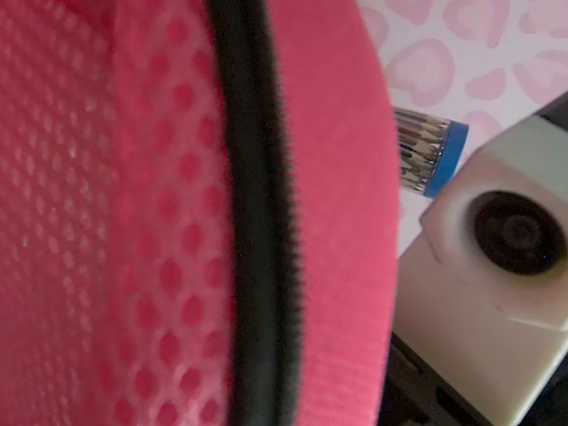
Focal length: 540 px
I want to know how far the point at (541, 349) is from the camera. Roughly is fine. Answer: 0.15 m
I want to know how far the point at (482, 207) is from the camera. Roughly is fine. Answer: 0.15 m
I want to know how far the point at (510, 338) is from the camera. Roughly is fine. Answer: 0.15 m
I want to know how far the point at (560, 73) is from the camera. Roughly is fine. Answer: 0.70 m
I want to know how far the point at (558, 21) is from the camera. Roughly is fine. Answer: 0.68 m
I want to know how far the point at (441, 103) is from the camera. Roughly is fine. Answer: 0.72 m
